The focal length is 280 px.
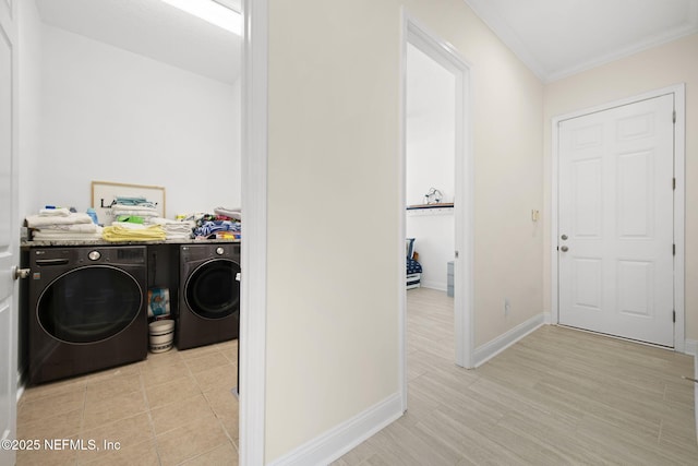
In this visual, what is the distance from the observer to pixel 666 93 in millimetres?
2576

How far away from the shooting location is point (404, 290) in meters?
1.67

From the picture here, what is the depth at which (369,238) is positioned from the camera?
1.50 meters

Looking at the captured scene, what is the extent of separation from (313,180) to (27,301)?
225 centimetres

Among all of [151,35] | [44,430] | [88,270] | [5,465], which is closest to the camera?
[5,465]

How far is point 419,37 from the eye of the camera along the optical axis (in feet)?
5.98

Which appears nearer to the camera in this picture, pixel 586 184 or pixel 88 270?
pixel 88 270

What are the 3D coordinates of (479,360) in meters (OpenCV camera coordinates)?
(1.05, 1.03, 2.25)

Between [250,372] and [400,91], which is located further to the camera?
[400,91]

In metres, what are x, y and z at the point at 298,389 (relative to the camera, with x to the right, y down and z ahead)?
(-0.22, 0.69, 1.23)

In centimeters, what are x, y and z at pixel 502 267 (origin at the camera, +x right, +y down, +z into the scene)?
(140, 32, 255)

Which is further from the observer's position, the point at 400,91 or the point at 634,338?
the point at 634,338

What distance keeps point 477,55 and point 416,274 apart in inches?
144

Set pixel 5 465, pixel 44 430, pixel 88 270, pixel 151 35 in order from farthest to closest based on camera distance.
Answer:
1. pixel 151 35
2. pixel 88 270
3. pixel 44 430
4. pixel 5 465

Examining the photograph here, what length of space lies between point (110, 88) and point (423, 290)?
4986mm

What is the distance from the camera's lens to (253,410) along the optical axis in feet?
3.63

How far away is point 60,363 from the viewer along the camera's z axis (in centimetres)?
194

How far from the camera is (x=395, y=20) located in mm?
1604

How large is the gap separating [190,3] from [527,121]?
10.9 ft

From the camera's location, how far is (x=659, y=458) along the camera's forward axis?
1.31 meters

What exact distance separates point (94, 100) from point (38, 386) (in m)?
2.44

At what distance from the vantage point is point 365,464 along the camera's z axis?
1.28 metres

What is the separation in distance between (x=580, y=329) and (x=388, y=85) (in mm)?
3313
